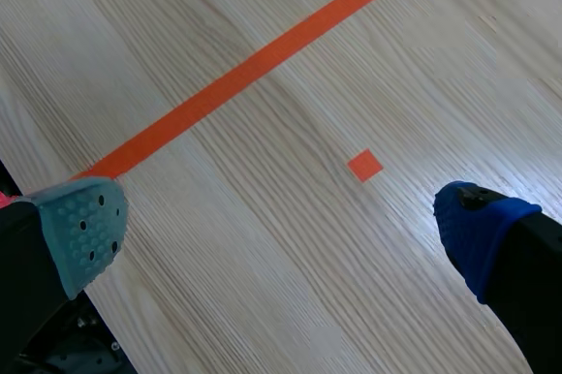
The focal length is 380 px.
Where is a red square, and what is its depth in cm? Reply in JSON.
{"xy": [364, 165], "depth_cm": 28.2}
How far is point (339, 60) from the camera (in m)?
0.302
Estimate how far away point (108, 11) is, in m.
0.310
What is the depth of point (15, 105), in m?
0.289
